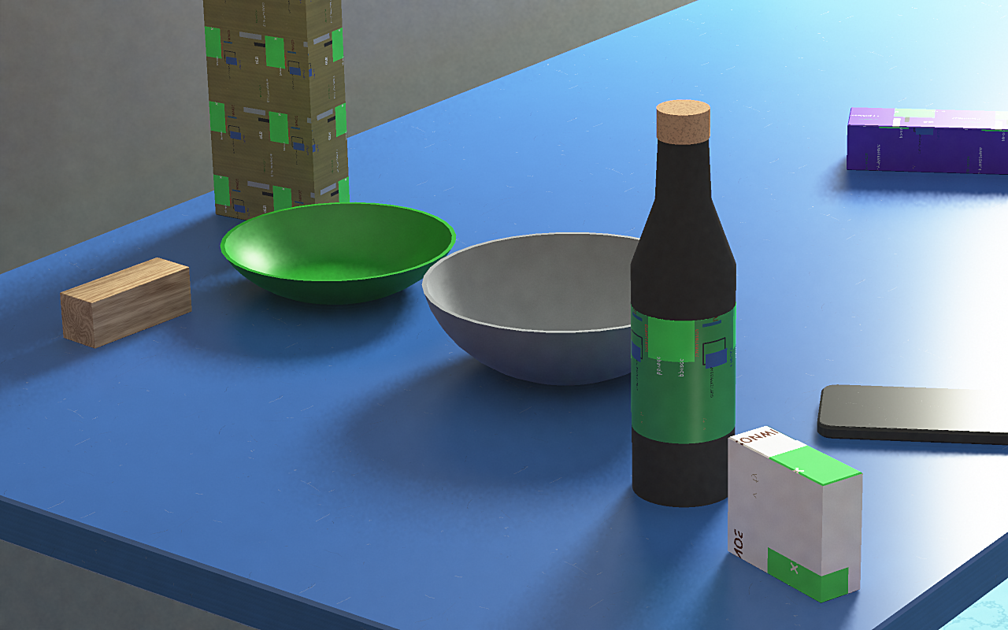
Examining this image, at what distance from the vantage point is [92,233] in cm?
230.8

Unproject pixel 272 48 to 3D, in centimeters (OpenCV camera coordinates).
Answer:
(-16.5, -19.1, 215.8)

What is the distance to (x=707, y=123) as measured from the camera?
1.68m

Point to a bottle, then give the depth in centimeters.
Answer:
(683, 324), 169.4 centimeters

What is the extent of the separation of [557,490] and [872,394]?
0.750ft

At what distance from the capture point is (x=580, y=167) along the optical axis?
91.48 inches

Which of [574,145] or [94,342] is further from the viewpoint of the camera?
[574,145]

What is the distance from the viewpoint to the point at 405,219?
213.6cm

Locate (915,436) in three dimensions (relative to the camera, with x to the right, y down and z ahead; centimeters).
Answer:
(24.7, 7.3, 181.3)

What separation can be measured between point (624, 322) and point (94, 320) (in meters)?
0.35

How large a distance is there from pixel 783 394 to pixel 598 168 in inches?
18.57

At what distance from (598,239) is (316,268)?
221 millimetres

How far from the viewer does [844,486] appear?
5.250ft

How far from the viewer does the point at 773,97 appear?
8.153ft

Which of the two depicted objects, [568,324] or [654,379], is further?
[568,324]

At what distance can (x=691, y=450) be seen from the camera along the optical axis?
172.2 centimetres

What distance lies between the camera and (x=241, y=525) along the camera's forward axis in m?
1.73

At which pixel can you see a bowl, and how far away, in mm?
[338,250], 2136 mm

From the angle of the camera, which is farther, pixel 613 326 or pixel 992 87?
pixel 992 87
